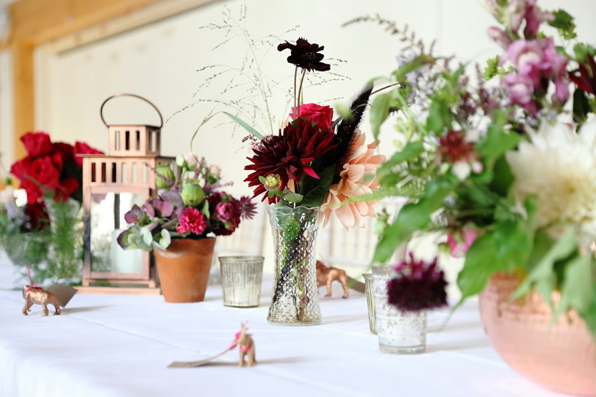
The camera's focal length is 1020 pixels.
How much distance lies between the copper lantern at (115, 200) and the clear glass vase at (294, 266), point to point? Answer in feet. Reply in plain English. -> They're about 1.4 feet apart.
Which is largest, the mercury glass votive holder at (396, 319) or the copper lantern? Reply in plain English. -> The copper lantern is the larger one.
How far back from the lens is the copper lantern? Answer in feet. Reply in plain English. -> Around 5.0 feet.
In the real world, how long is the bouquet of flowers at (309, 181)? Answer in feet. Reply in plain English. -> 1.1 feet, roughly.
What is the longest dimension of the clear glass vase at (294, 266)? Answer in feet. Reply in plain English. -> 0.5 feet or so.
